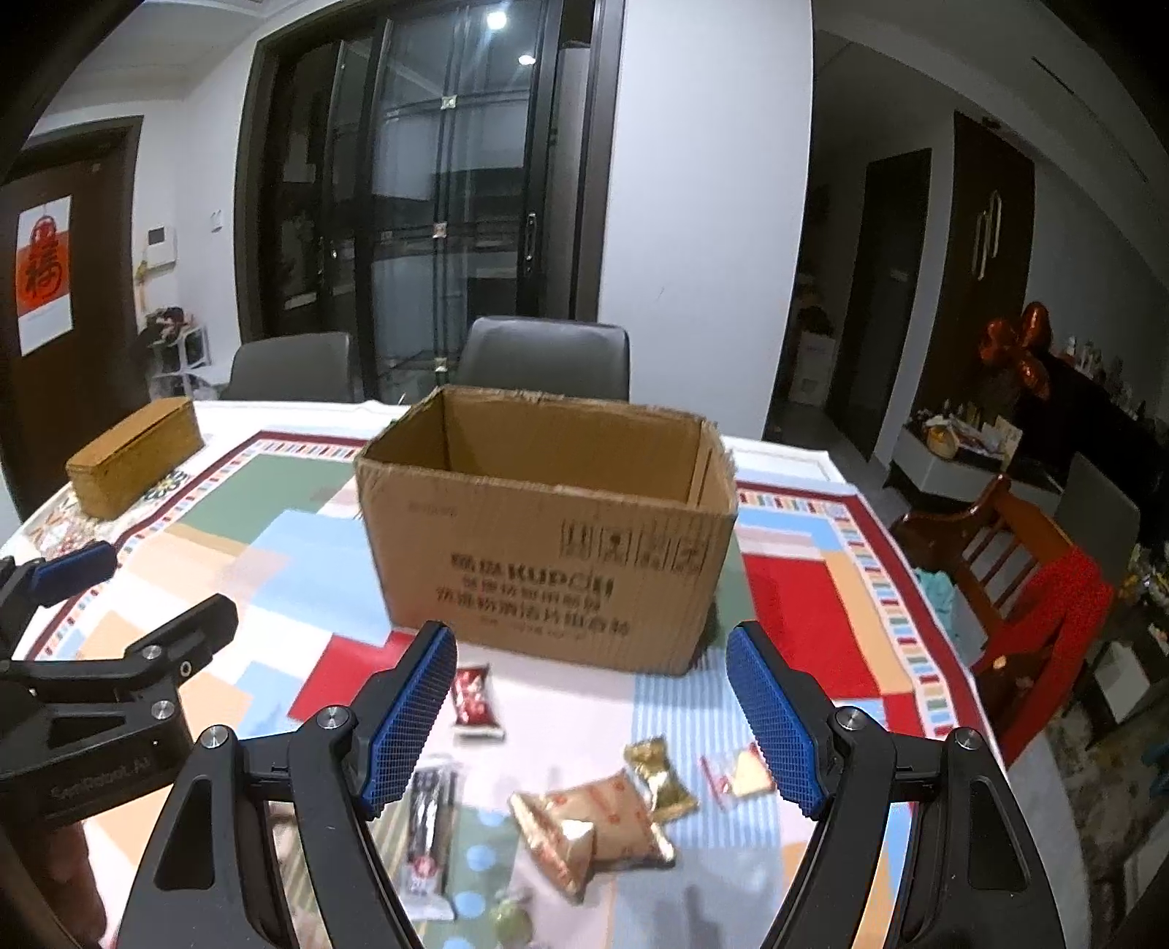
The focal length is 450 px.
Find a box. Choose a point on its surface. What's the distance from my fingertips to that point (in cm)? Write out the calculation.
Where the fingertips would meet: at (594, 626), depth ≈ 12.9 cm
Box: at (546, 525), depth ≈ 24.6 cm
Forward = object depth - fingertip depth = 24.6 - 12.9 = 11.7 cm
Right of the fingertips ≈ -2.6 cm
Down from the fingertips ≈ -2.4 cm
Distance = √(forward² + right² + down²) = √(11.7² + (-2.6)² + (-2.4)²) = 12.2 cm
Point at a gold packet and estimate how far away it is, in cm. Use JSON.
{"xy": [671, 802], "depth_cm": 22.2}
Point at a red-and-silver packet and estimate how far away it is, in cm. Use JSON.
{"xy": [476, 720], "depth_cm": 25.6}
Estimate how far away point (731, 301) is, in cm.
122.0
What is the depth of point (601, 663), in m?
0.308
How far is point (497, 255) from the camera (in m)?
1.333
